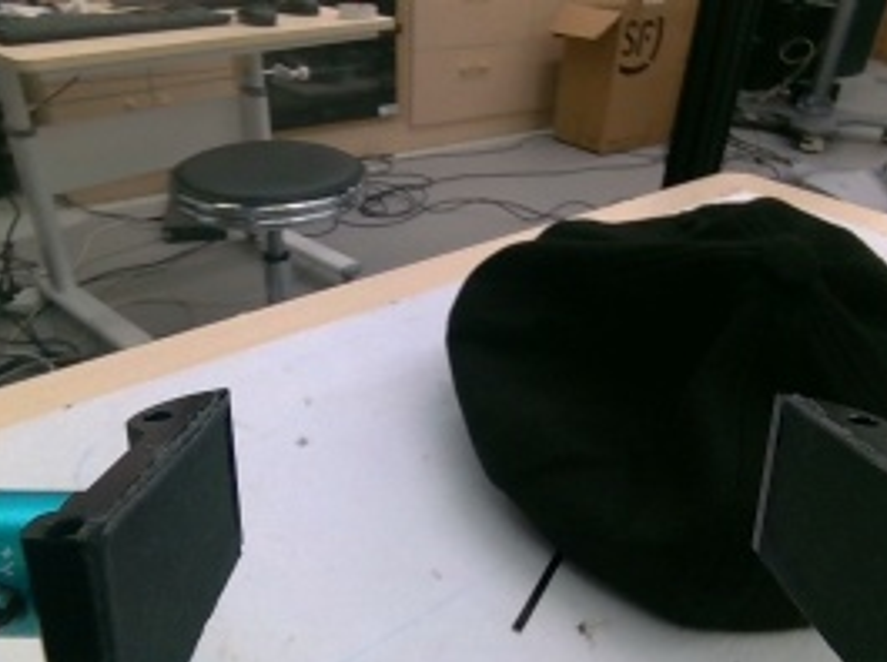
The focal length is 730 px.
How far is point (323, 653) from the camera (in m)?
0.25
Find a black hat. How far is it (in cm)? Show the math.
Position in the image: (637, 325)
Endpoints: (534, 521), (884, 268)
Size in pixels = √((884 - 534)² + (521 - 268)²) = 432 px
True size ≈ 17.4 cm
Depth = focal length · true size / size in pixels = 730 · 17.4 / 432 = 29.4 cm
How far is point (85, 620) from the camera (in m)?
0.07
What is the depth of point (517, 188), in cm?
259.9
